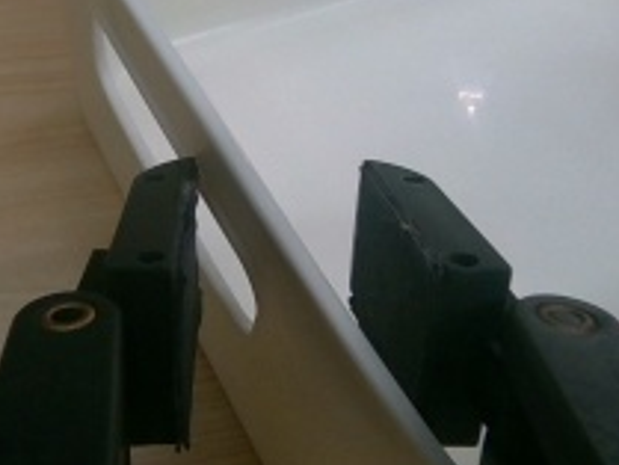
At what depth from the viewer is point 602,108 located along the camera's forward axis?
0.237 metres

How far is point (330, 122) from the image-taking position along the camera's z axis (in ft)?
0.685

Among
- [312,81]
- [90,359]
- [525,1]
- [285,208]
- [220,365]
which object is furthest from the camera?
[525,1]

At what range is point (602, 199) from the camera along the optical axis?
0.215 meters

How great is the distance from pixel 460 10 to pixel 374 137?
0.077 metres

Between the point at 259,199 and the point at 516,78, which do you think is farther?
the point at 516,78

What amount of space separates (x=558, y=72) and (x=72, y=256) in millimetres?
181

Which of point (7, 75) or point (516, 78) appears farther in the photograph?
point (516, 78)

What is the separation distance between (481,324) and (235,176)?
3.7 centimetres

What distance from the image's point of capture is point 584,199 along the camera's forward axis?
0.214m

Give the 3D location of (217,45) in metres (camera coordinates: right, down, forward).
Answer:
(-0.032, -0.065, 0.217)

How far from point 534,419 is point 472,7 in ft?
0.713

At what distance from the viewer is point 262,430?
135 millimetres

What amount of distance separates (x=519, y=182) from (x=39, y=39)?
0.169m

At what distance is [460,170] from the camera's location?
210mm

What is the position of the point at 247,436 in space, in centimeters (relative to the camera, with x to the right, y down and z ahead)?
(-1.6, 5.0, 16.0)

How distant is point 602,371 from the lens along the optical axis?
0.067 meters

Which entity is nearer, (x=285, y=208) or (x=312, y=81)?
(x=285, y=208)

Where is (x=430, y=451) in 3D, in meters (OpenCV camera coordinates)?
(0.013, 0.024, 0.075)

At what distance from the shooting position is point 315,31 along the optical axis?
23.0 centimetres

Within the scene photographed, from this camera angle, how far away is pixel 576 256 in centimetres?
20.2

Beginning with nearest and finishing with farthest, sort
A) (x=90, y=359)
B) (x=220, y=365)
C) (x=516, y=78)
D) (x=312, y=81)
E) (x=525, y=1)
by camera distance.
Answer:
(x=90, y=359) → (x=220, y=365) → (x=312, y=81) → (x=516, y=78) → (x=525, y=1)
